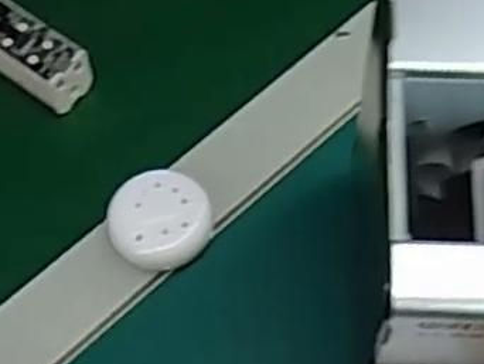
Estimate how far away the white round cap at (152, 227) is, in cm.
41.4
